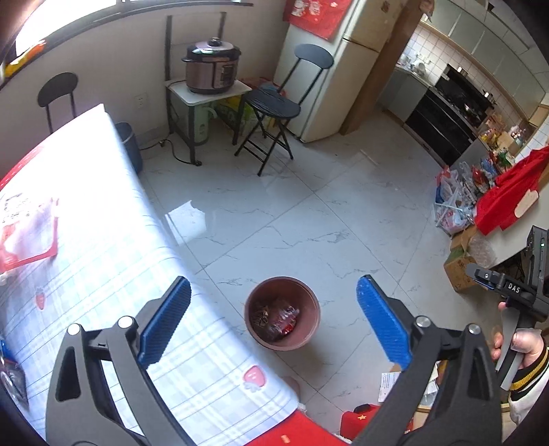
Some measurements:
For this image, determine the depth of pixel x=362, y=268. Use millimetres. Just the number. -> 1115
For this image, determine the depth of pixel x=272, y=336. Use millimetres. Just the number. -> 748
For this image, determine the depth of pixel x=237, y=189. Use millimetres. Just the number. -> 1179
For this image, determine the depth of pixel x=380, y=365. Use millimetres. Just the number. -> 832
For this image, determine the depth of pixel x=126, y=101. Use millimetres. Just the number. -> 861
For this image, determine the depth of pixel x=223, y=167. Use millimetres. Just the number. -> 1235
